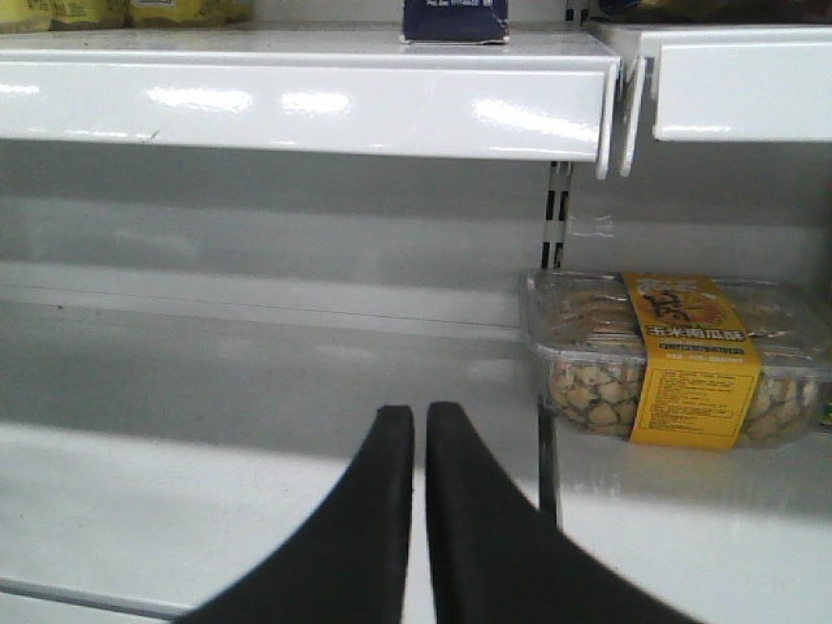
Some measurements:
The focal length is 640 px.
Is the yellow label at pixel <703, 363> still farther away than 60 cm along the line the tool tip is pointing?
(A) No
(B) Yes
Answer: (A)
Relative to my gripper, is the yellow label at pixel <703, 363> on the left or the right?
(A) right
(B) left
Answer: (A)
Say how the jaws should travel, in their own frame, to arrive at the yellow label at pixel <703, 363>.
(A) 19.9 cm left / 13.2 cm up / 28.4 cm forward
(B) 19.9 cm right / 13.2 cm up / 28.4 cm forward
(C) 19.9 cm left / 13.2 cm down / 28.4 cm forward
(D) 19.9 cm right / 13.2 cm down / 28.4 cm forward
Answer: (D)
